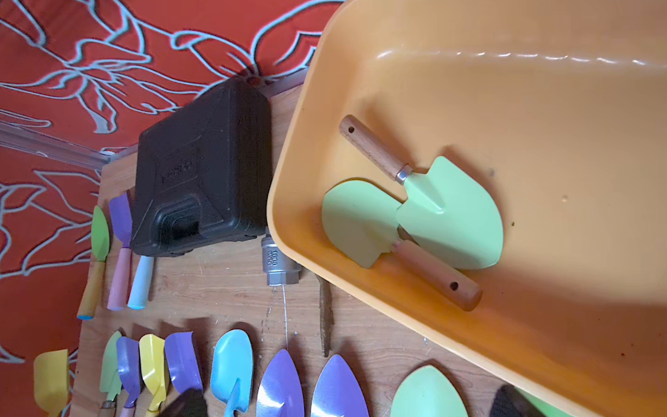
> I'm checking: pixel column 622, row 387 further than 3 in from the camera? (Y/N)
Y
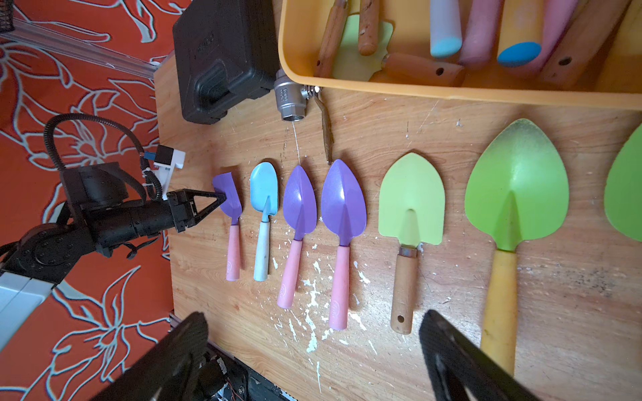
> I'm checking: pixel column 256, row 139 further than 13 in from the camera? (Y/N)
Y
